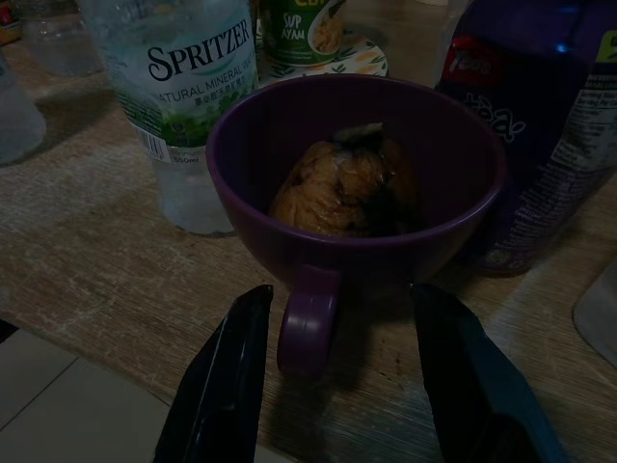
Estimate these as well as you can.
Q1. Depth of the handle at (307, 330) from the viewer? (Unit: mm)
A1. The depth is 100 mm.

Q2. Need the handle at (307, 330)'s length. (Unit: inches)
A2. It comes to about 1.1 in.

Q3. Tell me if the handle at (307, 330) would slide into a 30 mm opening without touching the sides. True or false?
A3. true

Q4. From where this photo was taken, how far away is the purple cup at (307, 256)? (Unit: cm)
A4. 10.6 cm or so.

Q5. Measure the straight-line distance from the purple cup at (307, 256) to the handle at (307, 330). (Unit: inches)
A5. Looks like 0.8 in.

